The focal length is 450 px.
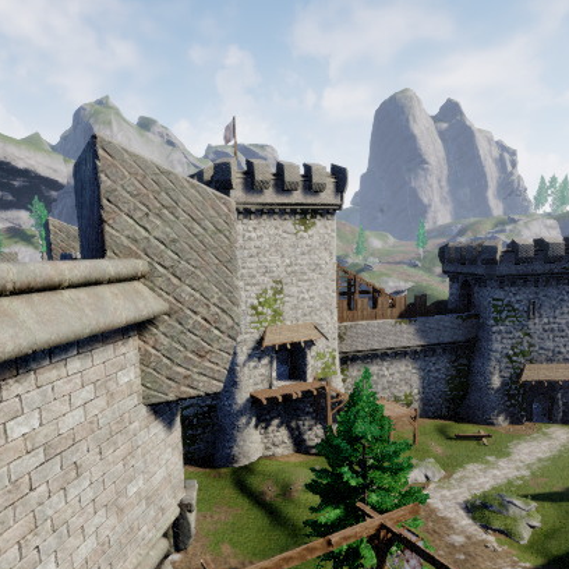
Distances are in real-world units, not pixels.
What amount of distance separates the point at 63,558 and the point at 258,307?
104ft

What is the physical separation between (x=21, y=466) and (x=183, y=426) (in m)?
34.3

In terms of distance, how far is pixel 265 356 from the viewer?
114 feet

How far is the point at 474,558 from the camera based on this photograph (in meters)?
24.1

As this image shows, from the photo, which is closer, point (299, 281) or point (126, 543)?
point (126, 543)

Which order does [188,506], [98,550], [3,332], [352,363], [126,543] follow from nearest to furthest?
[3,332] → [98,550] → [126,543] → [188,506] → [352,363]

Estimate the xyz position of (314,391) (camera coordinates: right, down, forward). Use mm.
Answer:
(2183, 8417, 34662)

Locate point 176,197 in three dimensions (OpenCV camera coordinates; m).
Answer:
(-0.95, -0.74, 3.84)

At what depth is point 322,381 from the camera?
126ft

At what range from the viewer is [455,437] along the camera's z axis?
135 feet

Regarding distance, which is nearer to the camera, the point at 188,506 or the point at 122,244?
the point at 122,244

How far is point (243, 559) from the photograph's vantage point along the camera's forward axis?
23.4m

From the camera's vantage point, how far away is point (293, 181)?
34.4 m

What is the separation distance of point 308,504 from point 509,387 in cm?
2581

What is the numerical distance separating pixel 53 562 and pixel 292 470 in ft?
105

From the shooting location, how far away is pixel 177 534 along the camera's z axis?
4.32 m

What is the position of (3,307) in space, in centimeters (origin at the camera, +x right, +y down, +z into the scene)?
(-152, 12, 226)

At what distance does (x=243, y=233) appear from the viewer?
33.4 metres

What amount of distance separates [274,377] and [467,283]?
25782 millimetres

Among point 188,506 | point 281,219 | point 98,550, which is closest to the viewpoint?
point 98,550

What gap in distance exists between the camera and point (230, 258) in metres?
4.14

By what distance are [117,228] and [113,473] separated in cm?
196

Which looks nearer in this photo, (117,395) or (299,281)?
(117,395)
